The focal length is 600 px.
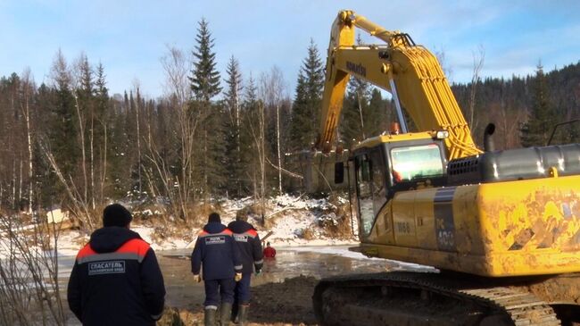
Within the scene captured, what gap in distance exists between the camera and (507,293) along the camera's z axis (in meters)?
6.08

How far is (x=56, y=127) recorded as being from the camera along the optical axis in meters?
41.1

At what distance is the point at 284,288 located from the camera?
11.9 metres

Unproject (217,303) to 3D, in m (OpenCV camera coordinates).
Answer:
(-0.99, 1.91, 8.23)

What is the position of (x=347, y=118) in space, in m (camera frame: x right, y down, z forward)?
(4.11, -3.18, 43.09)

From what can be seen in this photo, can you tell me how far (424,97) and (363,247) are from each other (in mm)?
2392

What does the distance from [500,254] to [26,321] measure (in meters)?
4.31

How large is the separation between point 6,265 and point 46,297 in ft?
1.57

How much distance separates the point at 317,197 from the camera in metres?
35.3

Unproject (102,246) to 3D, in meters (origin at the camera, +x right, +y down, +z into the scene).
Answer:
(-1.40, 0.62, 4.51)

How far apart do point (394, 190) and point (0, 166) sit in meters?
5.35

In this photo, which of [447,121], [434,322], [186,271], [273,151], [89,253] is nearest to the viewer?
[89,253]

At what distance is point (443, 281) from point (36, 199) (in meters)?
4.63

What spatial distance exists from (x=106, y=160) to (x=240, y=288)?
111ft

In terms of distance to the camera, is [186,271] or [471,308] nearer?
[471,308]

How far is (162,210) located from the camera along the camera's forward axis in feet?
104

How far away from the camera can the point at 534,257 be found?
5.71 meters

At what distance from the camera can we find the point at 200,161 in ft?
122

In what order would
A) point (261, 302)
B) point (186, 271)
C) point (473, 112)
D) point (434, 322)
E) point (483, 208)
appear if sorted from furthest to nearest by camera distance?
point (473, 112)
point (186, 271)
point (261, 302)
point (434, 322)
point (483, 208)

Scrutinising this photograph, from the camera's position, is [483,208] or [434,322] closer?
[483,208]

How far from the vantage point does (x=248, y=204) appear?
35.0m

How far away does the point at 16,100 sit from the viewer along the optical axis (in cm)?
5338

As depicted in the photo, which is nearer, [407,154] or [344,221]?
[407,154]
